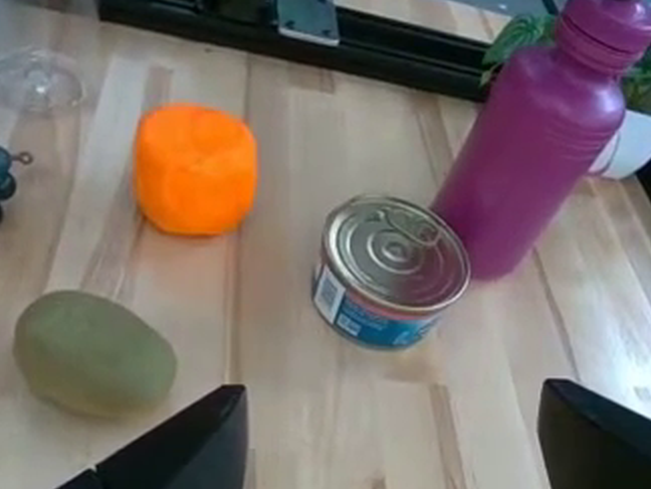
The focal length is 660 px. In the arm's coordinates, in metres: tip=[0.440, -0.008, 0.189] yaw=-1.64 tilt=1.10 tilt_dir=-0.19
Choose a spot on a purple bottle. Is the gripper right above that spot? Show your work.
Purple bottle: at (553, 113)
Going straight down, the gripper lands: below the picture
Error right in the picture ≈ 0.115 m
Error up in the picture ≈ 0.239 m
Picture right, in the arm's axes = (cos(yaw), sin(yaw)) = (cos(-1.64), sin(-1.64)) = (-0.069, -0.998)
Picture up, in the arm's axes = (-sin(yaw), cos(yaw)) = (0.998, -0.069)
Move = error right × picture right + error up × picture up = 0.115 × (-0.069, -0.998) + 0.239 × (0.998, -0.069) = (0.231, -0.131) m
Goal = tip + move = (0.440, -0.008) + (0.231, -0.131) = (0.671, -0.139) m
Distance to move = √(0.231² + (-0.131)²) = 0.266 m
Lined up (within 0.02 m)? 0.266 ≥ 0.02, so no
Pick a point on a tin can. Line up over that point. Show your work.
Tin can: at (392, 274)
Going straight down, the gripper lands: below the picture
Error right in the picture ≈ 0.052 m
Error up in the picture ≈ 0.192 m
Picture right, in the arm's axes = (cos(yaw), sin(yaw)) = (cos(-1.64), sin(-1.64)) = (-0.069, -0.998)
Picture up, in the arm's axes = (-sin(yaw), cos(yaw)) = (0.998, -0.069)
Move = error right × picture right + error up × picture up = 0.052 × (-0.069, -0.998) + 0.192 × (0.998, -0.069) = (0.188, -0.065) m
Goal = tip + move = (0.440, -0.008) + (0.188, -0.065) = (0.628, -0.073) m
Distance to move = √(0.188² + (-0.065)²) = 0.199 m
Lined up to begin with (within 0.02 m)? 0.199 ≥ 0.02, so no
